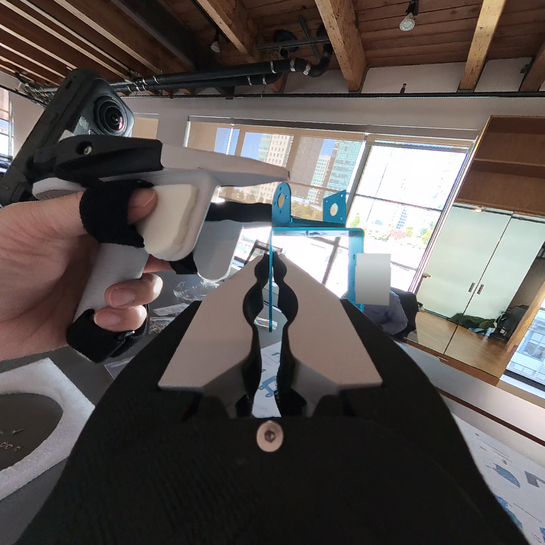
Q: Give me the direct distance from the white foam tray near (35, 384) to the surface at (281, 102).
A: 443 centimetres.
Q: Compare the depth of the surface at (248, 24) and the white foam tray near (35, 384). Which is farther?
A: The surface at (248, 24).
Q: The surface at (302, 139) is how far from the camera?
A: 381 centimetres.
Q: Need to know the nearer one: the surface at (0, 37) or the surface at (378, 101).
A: The surface at (378, 101).
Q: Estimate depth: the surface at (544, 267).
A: 208 centimetres.
